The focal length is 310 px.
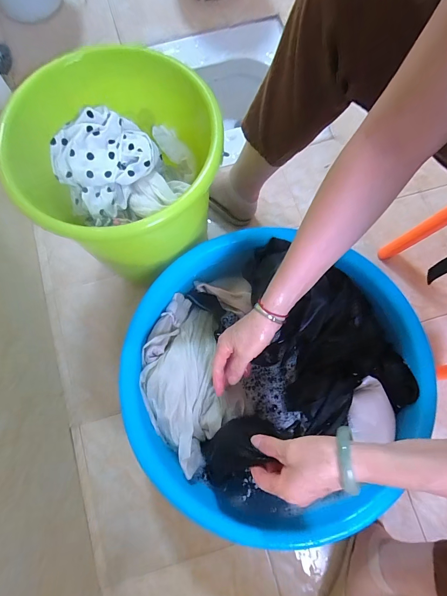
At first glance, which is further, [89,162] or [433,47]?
[89,162]

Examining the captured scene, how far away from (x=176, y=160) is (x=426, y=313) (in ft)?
2.034

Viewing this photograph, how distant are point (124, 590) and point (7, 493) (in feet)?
1.080

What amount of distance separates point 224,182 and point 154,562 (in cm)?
77.1

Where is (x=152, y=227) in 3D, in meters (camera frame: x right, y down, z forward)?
(-0.093, -0.091, 0.425)

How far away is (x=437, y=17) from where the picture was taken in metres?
0.252

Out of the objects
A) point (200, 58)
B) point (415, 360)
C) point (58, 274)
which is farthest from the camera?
point (200, 58)

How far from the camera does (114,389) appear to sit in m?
0.635

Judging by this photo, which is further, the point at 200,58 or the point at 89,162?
the point at 200,58

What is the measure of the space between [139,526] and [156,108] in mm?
795

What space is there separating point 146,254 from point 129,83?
0.939ft

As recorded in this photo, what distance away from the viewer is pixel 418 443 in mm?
293

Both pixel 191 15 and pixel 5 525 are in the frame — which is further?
pixel 191 15

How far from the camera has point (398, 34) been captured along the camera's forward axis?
0.383 metres

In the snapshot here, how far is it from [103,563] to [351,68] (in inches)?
35.00

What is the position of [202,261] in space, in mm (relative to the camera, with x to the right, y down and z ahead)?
(-36, -61, 560)

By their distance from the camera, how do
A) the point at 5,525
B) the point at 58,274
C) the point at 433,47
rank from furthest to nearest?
1. the point at 58,274
2. the point at 5,525
3. the point at 433,47

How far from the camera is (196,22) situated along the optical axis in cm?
104.3

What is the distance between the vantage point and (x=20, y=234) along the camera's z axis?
682 millimetres

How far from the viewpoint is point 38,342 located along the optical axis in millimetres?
633

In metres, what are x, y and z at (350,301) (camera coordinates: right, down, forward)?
(0.213, 0.009, 0.519)

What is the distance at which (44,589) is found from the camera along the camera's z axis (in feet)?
1.339

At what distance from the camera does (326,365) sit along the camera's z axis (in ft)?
1.566
